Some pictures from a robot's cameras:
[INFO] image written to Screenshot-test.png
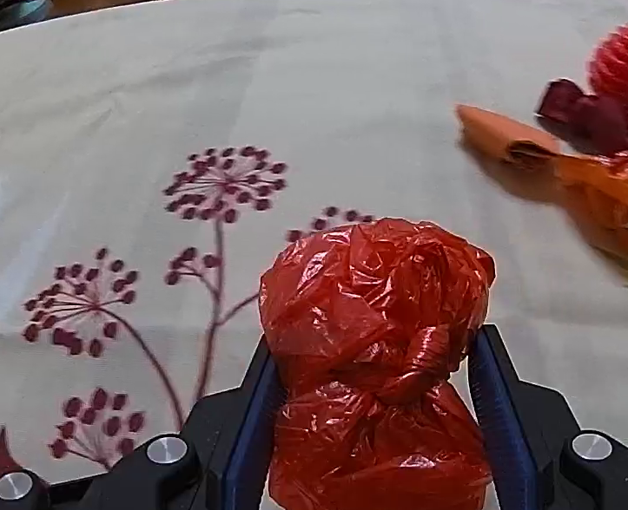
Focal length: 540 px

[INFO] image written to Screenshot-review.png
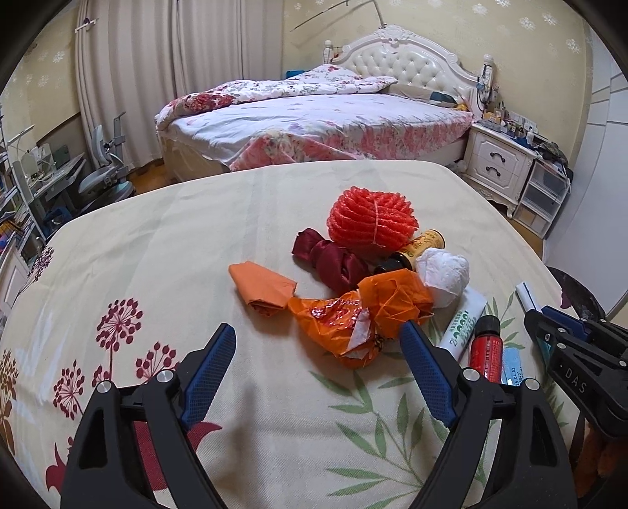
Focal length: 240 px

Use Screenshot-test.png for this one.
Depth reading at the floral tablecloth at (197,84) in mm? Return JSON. {"result_mm": 308}
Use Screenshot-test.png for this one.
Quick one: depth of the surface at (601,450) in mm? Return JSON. {"result_mm": 69}
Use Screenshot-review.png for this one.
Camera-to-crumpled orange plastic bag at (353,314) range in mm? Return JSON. {"result_mm": 123}
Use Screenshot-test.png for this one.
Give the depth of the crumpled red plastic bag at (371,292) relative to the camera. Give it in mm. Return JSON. {"result_mm": 108}
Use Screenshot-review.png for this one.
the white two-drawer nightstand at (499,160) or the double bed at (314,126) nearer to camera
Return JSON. {"result": "double bed"}
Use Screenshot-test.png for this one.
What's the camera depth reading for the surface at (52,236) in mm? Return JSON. {"result_mm": 230}
